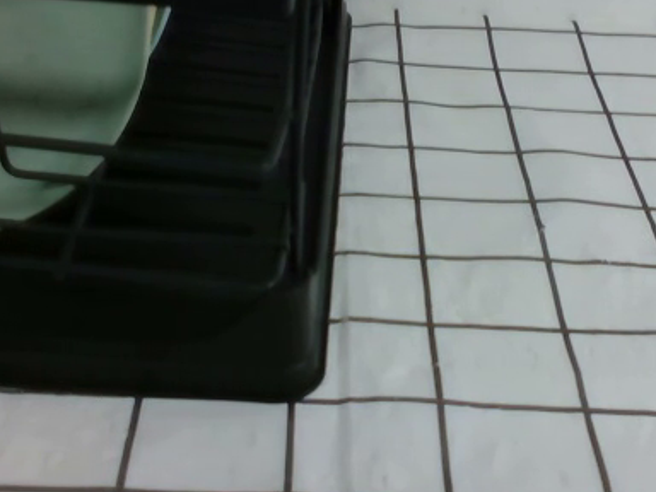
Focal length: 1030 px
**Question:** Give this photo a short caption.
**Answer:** Dish rack on a checked surface

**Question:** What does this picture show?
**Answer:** A black dish rack holding a pale green dish sits on a white surface with a dark grid pattern.

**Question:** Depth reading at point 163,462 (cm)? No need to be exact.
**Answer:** 34 cm

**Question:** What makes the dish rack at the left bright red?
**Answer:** It isn't red; it's black.

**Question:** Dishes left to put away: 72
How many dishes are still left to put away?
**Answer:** There are 72 dishes left to put away.

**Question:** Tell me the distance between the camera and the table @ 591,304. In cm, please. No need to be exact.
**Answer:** 42 cm

